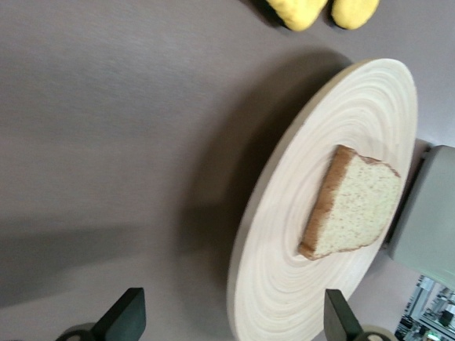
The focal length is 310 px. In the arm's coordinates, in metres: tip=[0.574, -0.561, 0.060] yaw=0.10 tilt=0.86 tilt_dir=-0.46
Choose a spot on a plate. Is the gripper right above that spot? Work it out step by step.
Plate: pixel (363, 111)
Going straight down, the gripper lands at: (170, 253)
Offset right in the picture ≈ 0.201 m
Offset up in the picture ≈ 0.061 m
Picture right, in the arm's axes = (cos(yaw), sin(yaw)) = (cos(0.10), sin(0.10)) = (0.995, 0.100)
Picture up, in the arm's axes = (-sin(yaw), cos(yaw)) = (-0.100, 0.995)
Move = offset right × picture right + offset up × picture up = 0.201 × (0.995, 0.100) + 0.061 × (-0.100, 0.995) = (0.194, 0.081) m
Goal = tip + move = (0.574, -0.561) + (0.194, 0.081) = (0.768, -0.480) m
Length of the move = √(0.194² + 0.081²) = 0.210 m
Lined up (within 0.02 m)? 0.210 ≥ 0.02, so no
